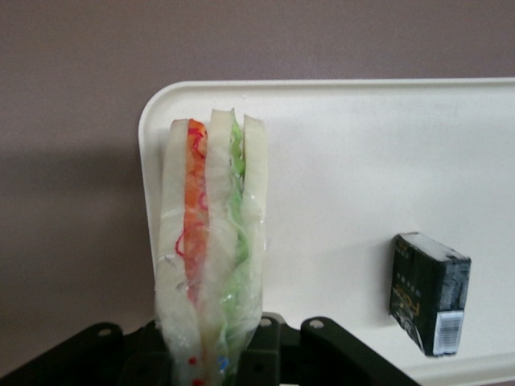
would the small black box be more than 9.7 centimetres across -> No
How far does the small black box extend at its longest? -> That's around 7.8 centimetres.
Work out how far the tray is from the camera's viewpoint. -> Close to 23.2 centimetres.
